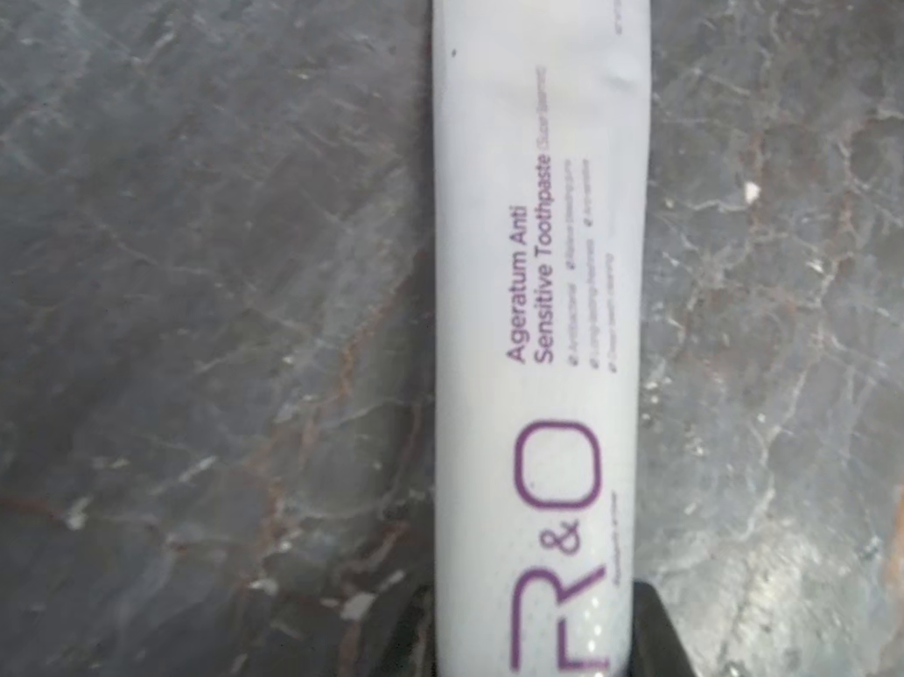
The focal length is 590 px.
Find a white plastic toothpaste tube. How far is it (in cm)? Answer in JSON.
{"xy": [543, 3], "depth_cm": 12.5}
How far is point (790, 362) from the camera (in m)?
0.120
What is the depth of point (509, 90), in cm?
11.3
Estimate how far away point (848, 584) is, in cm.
11.1
